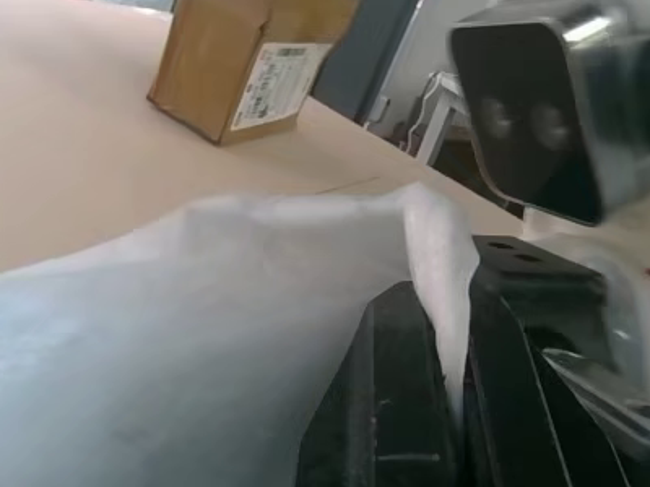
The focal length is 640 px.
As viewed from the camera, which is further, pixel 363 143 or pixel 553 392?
pixel 363 143

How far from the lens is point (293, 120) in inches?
23.35

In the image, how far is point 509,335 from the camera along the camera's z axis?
0.071 m

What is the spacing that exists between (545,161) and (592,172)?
0.010 metres

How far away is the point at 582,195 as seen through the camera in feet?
0.404

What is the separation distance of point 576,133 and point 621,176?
1.4 centimetres

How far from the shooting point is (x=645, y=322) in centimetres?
14.1

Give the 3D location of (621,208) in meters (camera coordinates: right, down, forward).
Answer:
(0.060, -0.007, 0.126)

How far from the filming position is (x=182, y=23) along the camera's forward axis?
0.479 metres

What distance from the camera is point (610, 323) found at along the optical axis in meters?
0.144

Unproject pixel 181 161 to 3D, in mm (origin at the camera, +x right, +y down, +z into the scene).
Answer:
(-97, -55, 444)

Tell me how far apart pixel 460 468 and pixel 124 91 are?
0.504 meters

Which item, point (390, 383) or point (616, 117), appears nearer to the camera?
point (390, 383)

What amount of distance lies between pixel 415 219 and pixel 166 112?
444 mm

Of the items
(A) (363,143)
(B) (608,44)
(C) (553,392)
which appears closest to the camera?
(C) (553,392)

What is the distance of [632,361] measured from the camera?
14.1 centimetres

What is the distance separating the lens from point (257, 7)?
450 millimetres
